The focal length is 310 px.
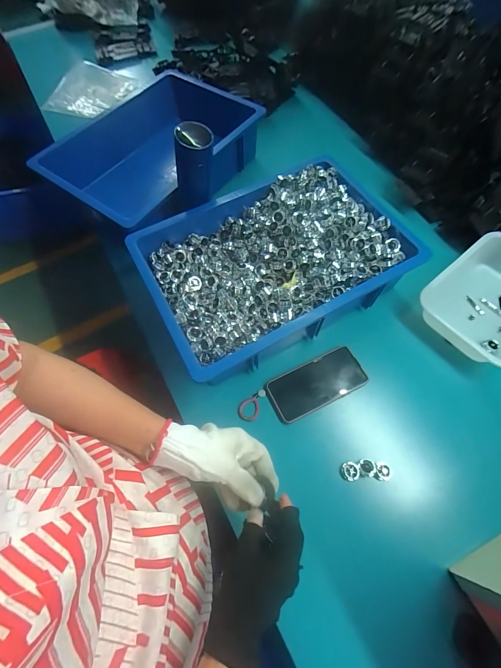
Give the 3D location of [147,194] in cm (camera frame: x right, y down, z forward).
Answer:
(-28.1, -38.1, 83.2)

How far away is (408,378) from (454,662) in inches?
15.27

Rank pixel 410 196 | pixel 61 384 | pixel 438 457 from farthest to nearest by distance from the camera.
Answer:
pixel 410 196
pixel 438 457
pixel 61 384

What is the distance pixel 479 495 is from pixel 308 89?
47.70 inches

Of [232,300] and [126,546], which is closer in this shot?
[126,546]

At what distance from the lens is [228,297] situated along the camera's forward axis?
52.3 cm

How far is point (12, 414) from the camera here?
0.20 meters

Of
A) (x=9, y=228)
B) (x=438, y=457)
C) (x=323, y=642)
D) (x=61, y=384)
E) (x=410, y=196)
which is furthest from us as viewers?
(x=9, y=228)

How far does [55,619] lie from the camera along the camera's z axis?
16.7cm

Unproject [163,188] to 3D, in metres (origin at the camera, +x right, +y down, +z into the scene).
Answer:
(-0.231, -0.385, 0.809)

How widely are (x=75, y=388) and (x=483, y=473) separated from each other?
61.4 centimetres

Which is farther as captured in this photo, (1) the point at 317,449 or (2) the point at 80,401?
(1) the point at 317,449

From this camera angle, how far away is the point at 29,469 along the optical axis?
0.20 m

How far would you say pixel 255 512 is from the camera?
0.34 metres

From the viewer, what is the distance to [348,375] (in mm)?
548

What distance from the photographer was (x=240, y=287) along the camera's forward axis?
52.8cm

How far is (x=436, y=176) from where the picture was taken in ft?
2.34

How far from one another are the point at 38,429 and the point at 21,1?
7.387 ft

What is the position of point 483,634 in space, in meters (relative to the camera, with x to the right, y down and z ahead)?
(0.301, 0.388, 0.394)

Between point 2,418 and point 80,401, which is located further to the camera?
point 80,401

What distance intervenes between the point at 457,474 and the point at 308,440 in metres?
0.24

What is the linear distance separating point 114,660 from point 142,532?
0.273 ft

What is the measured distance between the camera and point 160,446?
0.34m
